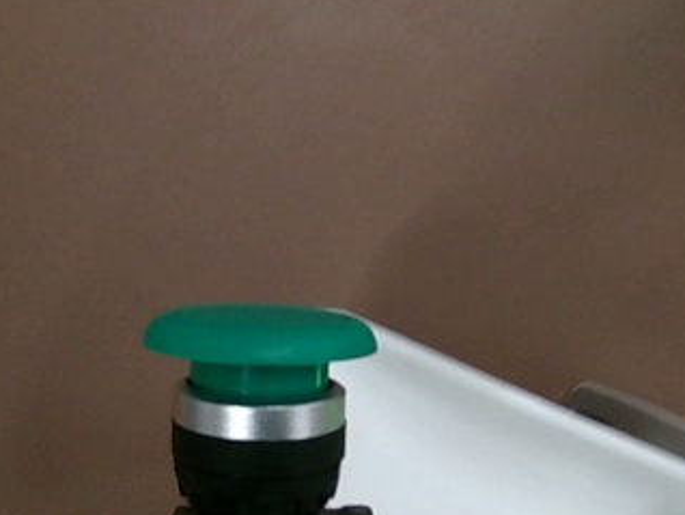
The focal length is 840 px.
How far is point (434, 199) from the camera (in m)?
0.396
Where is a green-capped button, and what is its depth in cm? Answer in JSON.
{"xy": [253, 354], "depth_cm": 13.0}
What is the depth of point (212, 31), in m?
0.377
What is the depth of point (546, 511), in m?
0.329
